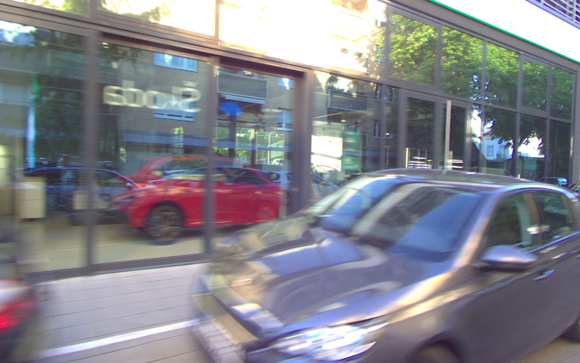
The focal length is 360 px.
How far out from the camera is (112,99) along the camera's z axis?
19851 millimetres

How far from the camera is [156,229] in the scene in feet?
23.5

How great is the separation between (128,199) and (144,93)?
45.8 feet

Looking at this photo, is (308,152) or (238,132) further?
(238,132)

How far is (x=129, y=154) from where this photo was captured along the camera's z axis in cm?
1869

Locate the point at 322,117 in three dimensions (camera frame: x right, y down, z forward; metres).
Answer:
(2.24, -4.29, 25.45)

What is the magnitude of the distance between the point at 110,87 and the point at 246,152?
916cm

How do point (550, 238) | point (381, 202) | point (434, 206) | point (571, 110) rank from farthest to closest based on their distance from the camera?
point (571, 110) > point (434, 206) > point (381, 202) > point (550, 238)

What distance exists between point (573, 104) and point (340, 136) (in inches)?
586

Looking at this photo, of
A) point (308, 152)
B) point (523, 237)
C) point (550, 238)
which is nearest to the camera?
point (523, 237)

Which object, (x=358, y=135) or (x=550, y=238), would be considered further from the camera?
(x=358, y=135)

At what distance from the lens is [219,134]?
21.2 m

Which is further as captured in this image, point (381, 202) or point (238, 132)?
point (238, 132)

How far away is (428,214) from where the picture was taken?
3601 mm

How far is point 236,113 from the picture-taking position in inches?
934

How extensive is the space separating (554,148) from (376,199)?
1688 inches

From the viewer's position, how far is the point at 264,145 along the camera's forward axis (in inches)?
891

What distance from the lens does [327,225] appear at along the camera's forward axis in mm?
2884

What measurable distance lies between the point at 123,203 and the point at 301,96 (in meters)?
3.85

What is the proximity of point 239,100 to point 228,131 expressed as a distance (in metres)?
2.93

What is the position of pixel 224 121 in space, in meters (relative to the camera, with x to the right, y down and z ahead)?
(-3.93, -3.44, 21.35)

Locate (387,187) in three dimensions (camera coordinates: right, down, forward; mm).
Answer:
(1025, 57, 3895)

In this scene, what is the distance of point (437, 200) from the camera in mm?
4519
